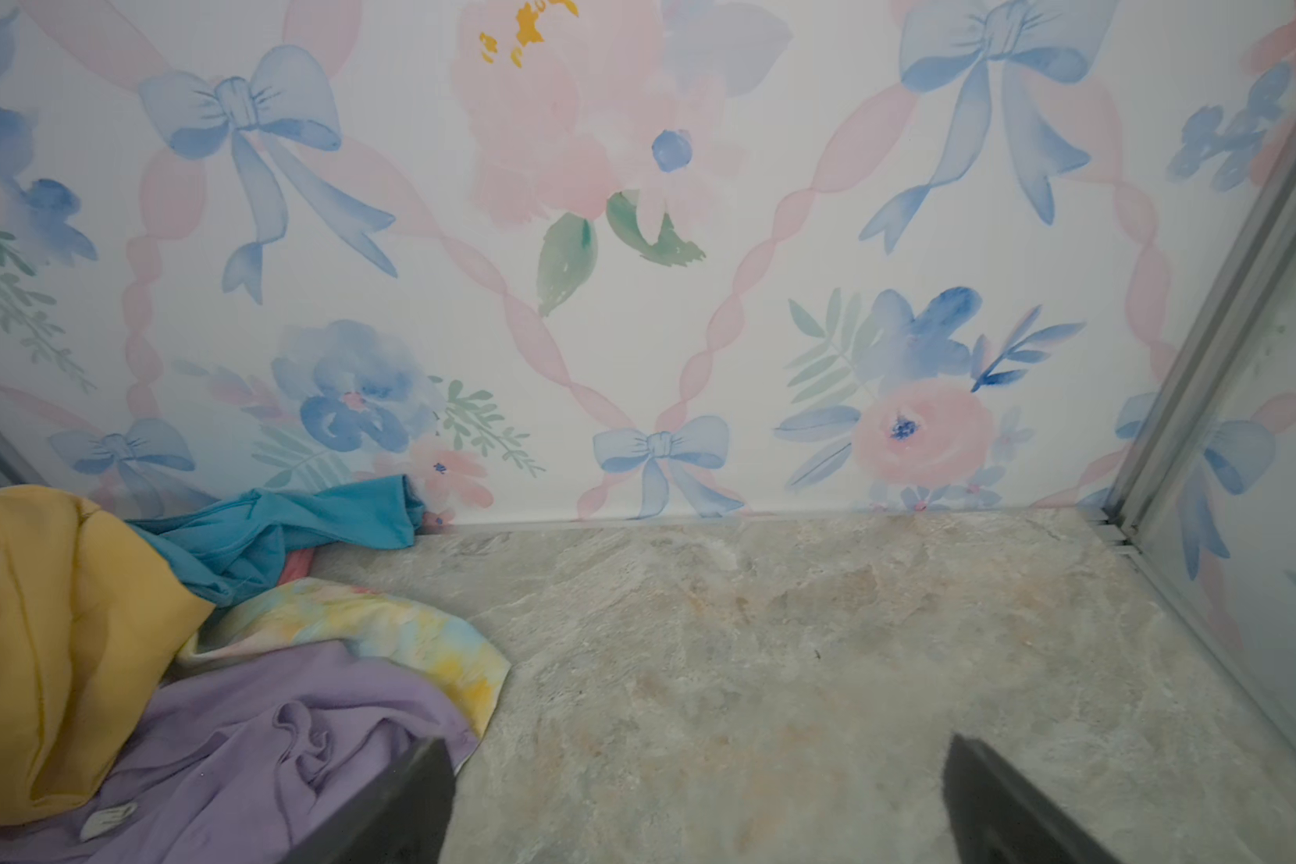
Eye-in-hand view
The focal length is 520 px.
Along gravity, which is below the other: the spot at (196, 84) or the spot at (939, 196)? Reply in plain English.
It's the spot at (939, 196).
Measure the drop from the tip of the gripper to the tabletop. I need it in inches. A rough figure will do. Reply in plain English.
The tips are 11 inches up.
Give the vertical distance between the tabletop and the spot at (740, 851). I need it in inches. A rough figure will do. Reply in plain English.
It's 0 inches up.
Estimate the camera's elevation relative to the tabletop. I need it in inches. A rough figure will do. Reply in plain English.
It's 15 inches up.
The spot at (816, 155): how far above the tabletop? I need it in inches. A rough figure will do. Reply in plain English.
It's 13 inches up.
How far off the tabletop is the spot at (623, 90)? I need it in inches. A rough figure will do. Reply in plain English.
It's 14 inches up.
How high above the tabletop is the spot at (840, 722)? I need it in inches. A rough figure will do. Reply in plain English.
It's 0 inches up.
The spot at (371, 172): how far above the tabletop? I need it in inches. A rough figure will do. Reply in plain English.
It's 13 inches up.
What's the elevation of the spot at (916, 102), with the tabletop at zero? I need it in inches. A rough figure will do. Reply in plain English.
Its height is 14 inches.
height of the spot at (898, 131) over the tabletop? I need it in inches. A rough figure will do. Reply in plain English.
Its height is 13 inches.
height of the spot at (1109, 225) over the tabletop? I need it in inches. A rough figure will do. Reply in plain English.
Its height is 10 inches.
